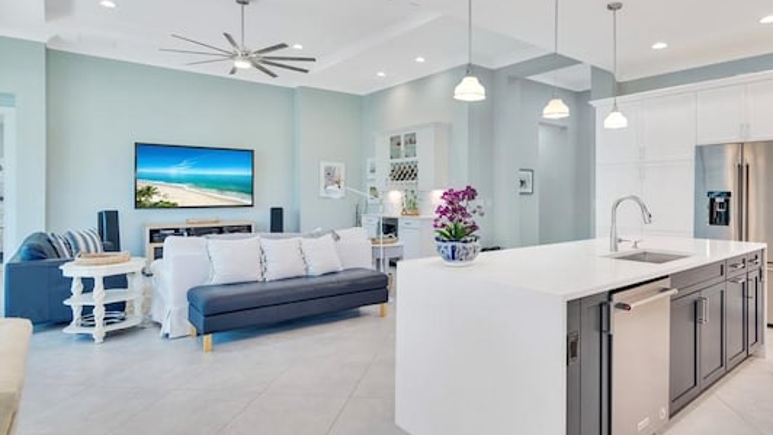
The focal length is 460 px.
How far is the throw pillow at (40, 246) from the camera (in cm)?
418.0
